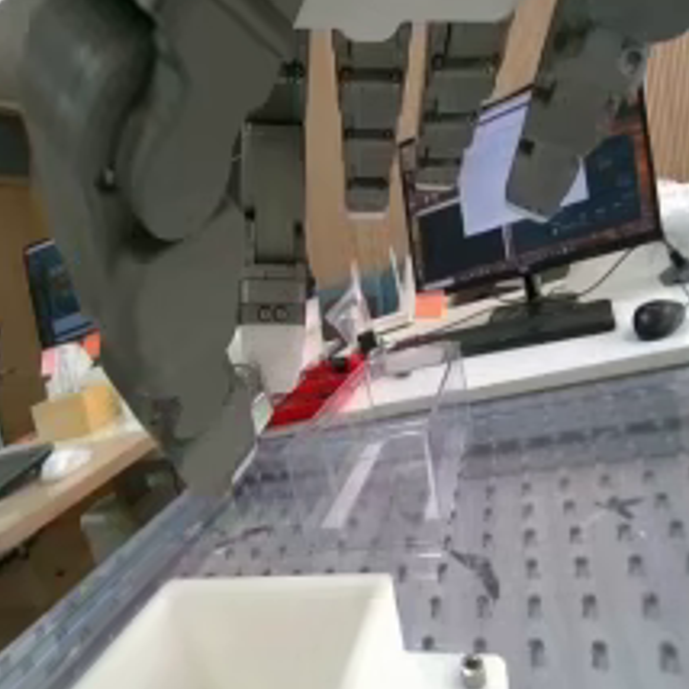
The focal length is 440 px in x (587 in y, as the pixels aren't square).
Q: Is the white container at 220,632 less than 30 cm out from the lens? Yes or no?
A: Yes
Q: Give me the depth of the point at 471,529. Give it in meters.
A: 0.285 m.
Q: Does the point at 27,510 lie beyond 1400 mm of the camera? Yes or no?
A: No
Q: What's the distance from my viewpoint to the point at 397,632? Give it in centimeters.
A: The point at 397,632 sits about 16.2 cm away.
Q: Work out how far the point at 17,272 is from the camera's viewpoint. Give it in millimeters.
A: 4380 mm from the camera.
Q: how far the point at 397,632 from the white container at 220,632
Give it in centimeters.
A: My estimate is 8.0 cm.
